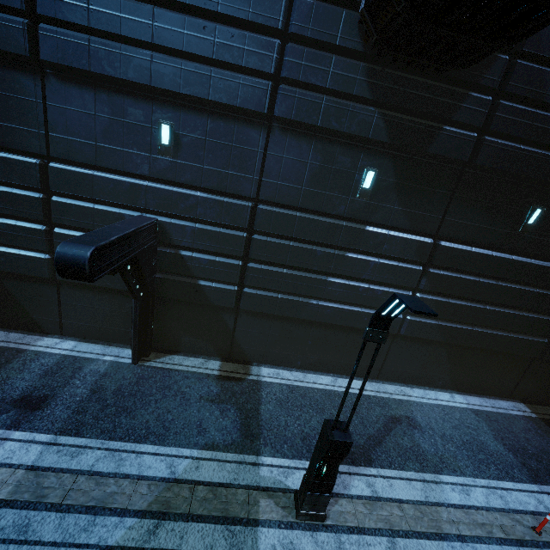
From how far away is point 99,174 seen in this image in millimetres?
7855

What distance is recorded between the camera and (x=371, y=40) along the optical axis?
276 inches

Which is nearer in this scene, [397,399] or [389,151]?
[389,151]

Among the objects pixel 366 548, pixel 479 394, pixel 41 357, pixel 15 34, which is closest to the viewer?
pixel 366 548

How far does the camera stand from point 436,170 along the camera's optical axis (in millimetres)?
8383

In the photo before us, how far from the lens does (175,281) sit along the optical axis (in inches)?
357

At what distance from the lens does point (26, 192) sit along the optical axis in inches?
314

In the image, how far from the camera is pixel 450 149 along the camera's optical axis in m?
7.99

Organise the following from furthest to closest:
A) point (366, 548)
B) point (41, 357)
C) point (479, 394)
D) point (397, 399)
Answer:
point (479, 394), point (397, 399), point (41, 357), point (366, 548)

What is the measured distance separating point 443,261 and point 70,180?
11813mm

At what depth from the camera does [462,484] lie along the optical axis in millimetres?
7633

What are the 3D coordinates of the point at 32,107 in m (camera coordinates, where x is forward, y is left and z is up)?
(7.39, 6.52, 4.49)

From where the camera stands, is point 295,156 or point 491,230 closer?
point 295,156

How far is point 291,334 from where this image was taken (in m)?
10.2

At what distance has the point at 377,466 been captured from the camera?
7625 millimetres

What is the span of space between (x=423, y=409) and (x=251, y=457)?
677 centimetres

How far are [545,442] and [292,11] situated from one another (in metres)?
15.8

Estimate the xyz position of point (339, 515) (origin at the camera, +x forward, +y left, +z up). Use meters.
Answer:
(6.27, -1.48, -5.48)

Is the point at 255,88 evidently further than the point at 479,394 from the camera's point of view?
No

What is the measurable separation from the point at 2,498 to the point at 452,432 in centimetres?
1206

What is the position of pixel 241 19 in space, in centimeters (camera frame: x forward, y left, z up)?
(676, 83, 628)

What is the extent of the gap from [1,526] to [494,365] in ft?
49.8

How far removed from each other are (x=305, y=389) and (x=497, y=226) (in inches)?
334
